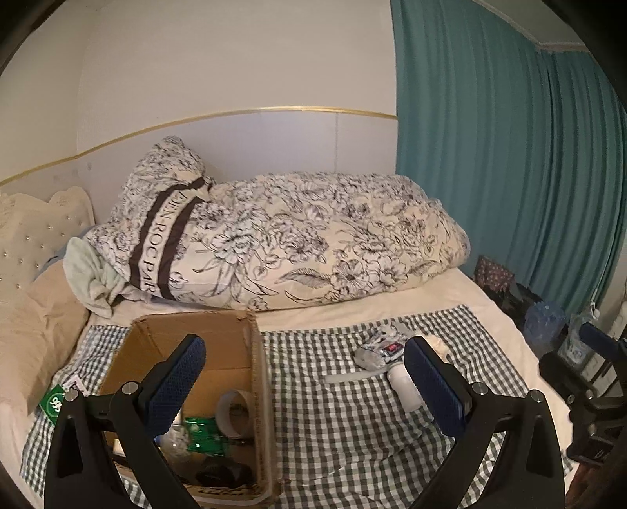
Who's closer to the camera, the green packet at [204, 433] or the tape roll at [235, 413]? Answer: the green packet
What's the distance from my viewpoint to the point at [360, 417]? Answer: about 349 mm
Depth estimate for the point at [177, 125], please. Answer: about 1009 mm
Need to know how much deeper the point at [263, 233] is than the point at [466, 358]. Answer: about 195 mm
